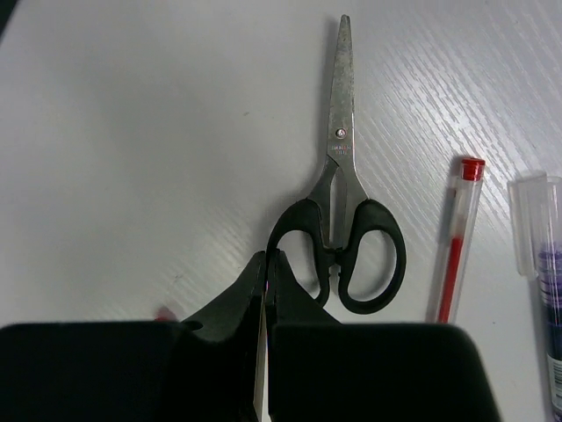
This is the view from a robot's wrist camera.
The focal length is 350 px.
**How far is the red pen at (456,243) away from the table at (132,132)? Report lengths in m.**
0.144 m.

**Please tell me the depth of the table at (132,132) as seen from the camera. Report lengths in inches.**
5.7 in.

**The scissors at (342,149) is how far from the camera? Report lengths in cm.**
13.4 cm.

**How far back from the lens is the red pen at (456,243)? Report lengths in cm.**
14.6 cm.

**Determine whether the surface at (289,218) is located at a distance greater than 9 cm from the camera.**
Yep.

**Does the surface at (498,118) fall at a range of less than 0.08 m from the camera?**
Nope.

